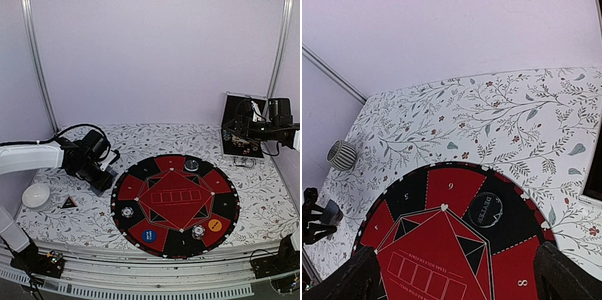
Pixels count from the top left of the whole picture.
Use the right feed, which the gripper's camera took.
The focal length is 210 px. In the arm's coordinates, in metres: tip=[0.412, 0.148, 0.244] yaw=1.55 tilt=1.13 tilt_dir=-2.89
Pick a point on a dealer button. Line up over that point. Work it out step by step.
Dealer button: pixel (487, 209)
Spot straight below the gripper: (539, 265)
Offset right in the image ≈ -0.070 m
Offset up in the image ≈ 0.104 m
Image right, in the arm's axes = (cos(yaw), sin(yaw)) = (cos(1.55), sin(1.55)) = (0.021, 1.000)
Image up, in the arm's axes = (-sin(yaw), cos(yaw)) = (-1.000, 0.021)
Move = offset right · image right + offset up · image up = -0.070 · (0.021, 1.000) + 0.104 · (-1.000, 0.021) = (-0.105, -0.068) m
New position = tip + move = (0.412, 0.148) + (-0.105, -0.068) = (0.307, 0.080) m
Distance to move = √((-0.105)² + (-0.068)²) = 0.125 m
Already lined up (within 0.02 m)? 0.125 ≥ 0.02, so no
